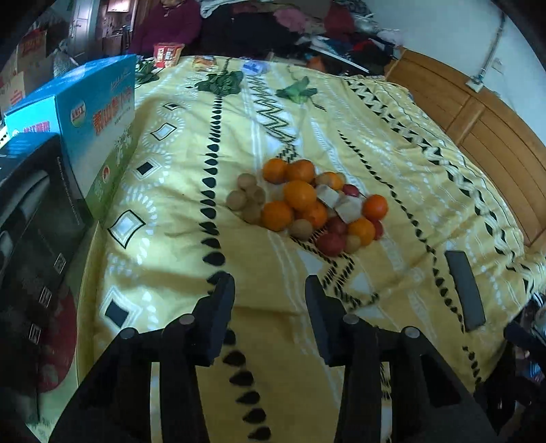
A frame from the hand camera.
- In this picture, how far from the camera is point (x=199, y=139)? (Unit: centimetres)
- 28.4 cm
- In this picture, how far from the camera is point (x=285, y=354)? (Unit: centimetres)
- 14.7 cm
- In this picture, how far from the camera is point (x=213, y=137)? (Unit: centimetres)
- 29.9 cm
